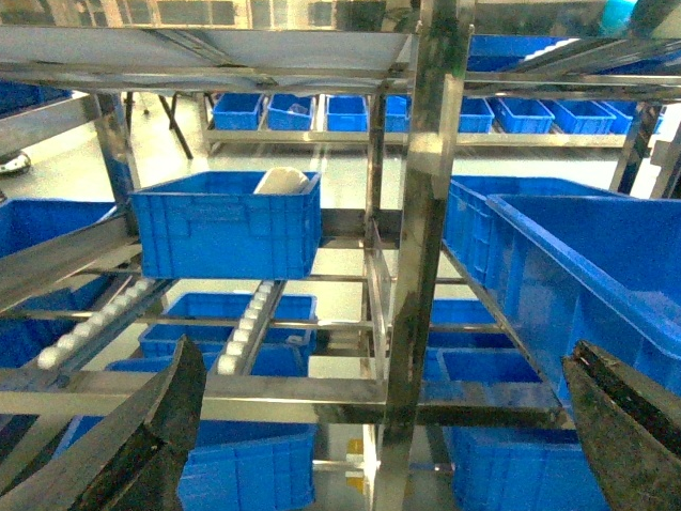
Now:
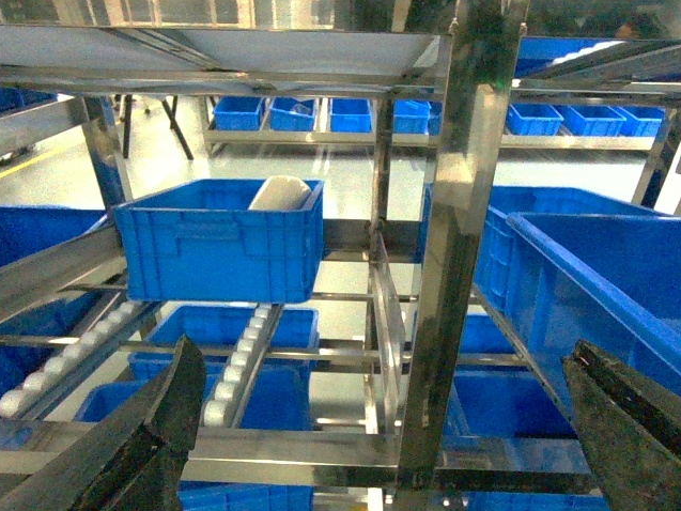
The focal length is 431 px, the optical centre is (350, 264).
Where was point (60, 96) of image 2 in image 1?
[75, 93]
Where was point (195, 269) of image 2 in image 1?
[204, 249]
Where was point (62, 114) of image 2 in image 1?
[77, 110]
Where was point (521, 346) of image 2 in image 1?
[499, 315]
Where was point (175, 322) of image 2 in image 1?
[182, 306]
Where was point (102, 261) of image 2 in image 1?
[114, 247]
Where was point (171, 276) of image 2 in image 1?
[182, 255]
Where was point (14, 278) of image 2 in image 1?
[37, 259]
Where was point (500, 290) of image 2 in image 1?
[482, 266]
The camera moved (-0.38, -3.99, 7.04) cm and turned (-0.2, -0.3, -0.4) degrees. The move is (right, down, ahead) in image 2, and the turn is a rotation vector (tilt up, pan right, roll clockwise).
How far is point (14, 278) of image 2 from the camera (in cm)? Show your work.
Same point in image 1: (37, 259)
Lens distortion: small
With the camera's turn undone = (37, 259) rotated by (0.2, 0.3, 0.4) degrees = (40, 255)
Disparity in x = 40 - 14 = 26 px
Pixels from centre = 40 - 350 = -310 px
Depth = (focal length · move right - pixels from centre · move ahead) / disparity = (431 · (-0.38) - (-310) · 7.04) / 26 = (-163.78 - (-2182.4)) / 26 = 2018.62 / 26 = 77.6 cm
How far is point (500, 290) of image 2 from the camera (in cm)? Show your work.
Same point in image 1: (482, 266)
Lens distortion: small
With the camera's turn undone = (482, 266) rotated by (0.2, 0.3, 0.4) degrees = (484, 265)
Disparity in y = 265 - 290 = -25 px
Pixels from centre = 265 - 264 = 1 px
Depth = (focal length · move down - pixels from centre · move ahead) / disparity = (431 · (-3.99) - 1 · 7.04) / (-25) = (-1719.69 - 7.04) / (-25) = -1726.73 / (-25) = 69.1 cm
